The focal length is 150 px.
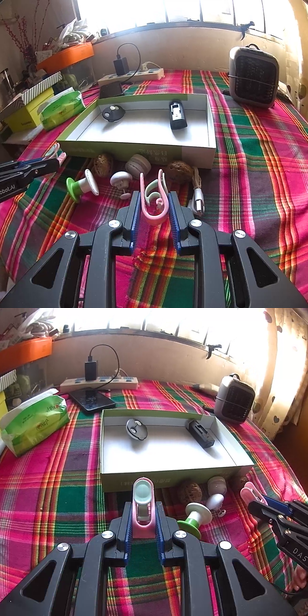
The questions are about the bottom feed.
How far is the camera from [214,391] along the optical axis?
0.51 m

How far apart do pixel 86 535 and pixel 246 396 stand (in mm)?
471

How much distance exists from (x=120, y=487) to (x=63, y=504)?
2.88 inches

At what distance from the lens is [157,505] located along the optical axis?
0.365 ft

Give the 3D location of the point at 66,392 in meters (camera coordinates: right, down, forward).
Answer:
(-0.269, -0.226, 0.362)

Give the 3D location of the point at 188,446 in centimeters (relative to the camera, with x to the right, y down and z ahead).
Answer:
(6.4, -2.8, 25.9)

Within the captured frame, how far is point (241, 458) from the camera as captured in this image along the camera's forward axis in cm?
24.1

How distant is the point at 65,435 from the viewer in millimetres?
224

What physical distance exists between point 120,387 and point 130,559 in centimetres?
44.3

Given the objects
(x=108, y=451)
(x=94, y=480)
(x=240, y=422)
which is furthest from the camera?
(x=240, y=422)

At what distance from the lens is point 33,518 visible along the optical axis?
11.9cm

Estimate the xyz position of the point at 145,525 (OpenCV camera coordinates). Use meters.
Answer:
(-0.006, 0.047, 0.099)

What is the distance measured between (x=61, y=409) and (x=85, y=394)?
0.479ft

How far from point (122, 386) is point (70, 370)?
0.27 m

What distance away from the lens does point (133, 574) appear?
11.0 centimetres

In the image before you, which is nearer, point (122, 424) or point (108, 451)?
point (108, 451)

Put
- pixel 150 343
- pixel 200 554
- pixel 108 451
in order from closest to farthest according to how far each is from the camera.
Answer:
pixel 200 554 → pixel 108 451 → pixel 150 343

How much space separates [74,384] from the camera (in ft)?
1.17

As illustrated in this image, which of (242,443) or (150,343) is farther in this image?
(150,343)

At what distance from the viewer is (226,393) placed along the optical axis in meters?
0.33

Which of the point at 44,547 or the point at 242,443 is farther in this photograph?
the point at 242,443

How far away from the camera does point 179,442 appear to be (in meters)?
0.26

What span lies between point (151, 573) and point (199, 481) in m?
0.13
